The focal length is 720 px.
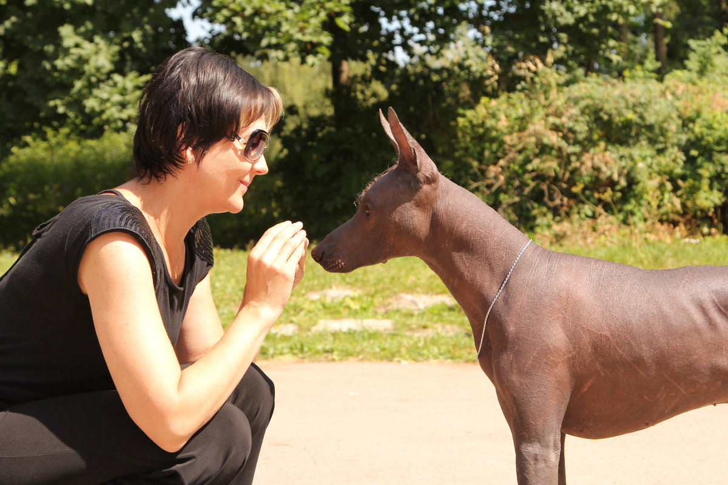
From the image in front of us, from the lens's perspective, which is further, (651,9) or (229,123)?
(651,9)

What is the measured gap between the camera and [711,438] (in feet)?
13.7

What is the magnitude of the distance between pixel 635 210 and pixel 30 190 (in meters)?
11.8

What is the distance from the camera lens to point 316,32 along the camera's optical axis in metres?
10.6

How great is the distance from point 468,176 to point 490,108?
121 cm

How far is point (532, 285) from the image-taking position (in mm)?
2494

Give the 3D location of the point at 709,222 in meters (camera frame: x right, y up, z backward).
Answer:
(5.55, 0.32, -11.53)

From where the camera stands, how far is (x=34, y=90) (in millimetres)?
11656

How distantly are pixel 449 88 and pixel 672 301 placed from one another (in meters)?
11.2

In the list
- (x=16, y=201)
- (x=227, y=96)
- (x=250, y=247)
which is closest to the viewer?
(x=227, y=96)

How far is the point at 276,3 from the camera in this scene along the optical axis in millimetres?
10156

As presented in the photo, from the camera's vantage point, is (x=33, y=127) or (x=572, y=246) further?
(x=33, y=127)

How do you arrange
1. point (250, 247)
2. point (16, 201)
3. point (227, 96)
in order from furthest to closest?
1. point (16, 201)
2. point (250, 247)
3. point (227, 96)

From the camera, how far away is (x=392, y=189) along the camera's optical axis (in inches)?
103

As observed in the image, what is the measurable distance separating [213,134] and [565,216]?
986cm

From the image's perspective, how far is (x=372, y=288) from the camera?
8102 mm

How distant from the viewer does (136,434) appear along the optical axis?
6.92 ft

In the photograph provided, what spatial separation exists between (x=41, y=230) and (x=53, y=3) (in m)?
10.2

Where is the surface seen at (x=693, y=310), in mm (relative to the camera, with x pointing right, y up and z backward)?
(1106, -227, -2412)

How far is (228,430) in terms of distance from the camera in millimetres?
2309

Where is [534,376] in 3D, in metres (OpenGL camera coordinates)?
(0.57, -0.45, -2.38)

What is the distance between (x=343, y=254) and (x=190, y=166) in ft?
2.37
